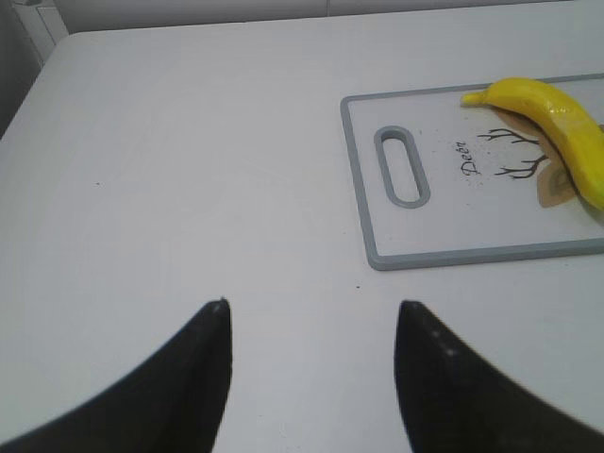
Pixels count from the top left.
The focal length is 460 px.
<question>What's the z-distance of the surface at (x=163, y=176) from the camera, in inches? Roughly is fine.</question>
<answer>~19 inches</answer>
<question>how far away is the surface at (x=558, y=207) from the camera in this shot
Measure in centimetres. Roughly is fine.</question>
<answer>~41 centimetres</answer>
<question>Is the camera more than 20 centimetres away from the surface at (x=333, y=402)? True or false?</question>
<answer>true</answer>
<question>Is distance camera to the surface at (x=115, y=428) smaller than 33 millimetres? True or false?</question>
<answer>false</answer>
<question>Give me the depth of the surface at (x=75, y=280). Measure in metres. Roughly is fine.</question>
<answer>~0.40 metres</answer>
